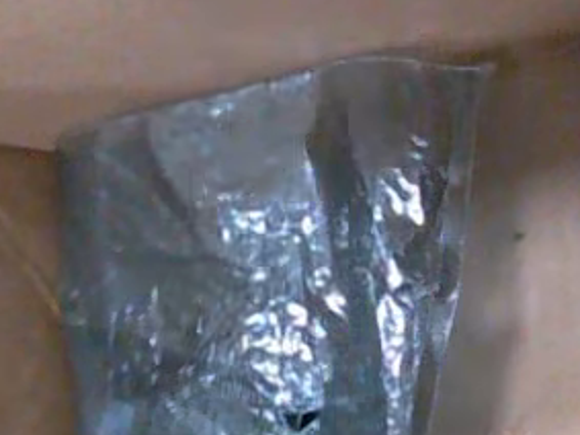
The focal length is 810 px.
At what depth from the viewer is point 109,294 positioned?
267 millimetres

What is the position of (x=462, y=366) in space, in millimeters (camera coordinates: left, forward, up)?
(-47, 223, -41)

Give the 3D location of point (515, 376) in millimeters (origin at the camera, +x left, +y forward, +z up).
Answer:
(-59, 212, -41)

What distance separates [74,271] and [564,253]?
16.5 cm

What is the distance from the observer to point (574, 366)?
0.663 feet

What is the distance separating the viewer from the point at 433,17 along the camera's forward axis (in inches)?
7.37

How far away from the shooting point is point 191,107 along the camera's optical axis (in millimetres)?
238

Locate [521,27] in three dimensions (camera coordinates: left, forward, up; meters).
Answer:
(-0.056, 0.195, 0.046)

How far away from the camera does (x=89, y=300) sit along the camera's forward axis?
0.28m

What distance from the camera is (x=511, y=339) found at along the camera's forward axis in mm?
213

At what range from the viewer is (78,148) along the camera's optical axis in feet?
0.91

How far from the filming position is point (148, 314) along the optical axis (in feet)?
0.83

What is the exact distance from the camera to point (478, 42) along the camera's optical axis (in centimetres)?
20.6

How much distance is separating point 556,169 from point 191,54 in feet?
0.32

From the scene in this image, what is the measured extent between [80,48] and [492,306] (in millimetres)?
126
